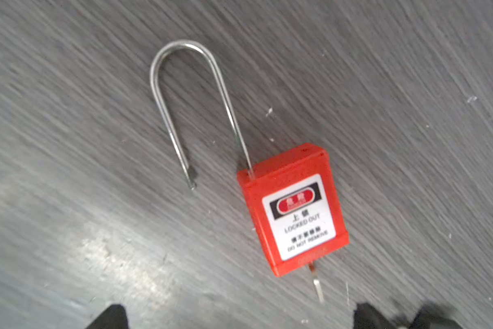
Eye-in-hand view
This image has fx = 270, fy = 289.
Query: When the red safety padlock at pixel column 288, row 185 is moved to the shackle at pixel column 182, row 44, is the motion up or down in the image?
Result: up
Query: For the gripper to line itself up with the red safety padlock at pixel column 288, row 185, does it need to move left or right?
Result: right
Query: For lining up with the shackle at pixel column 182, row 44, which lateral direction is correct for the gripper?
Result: left
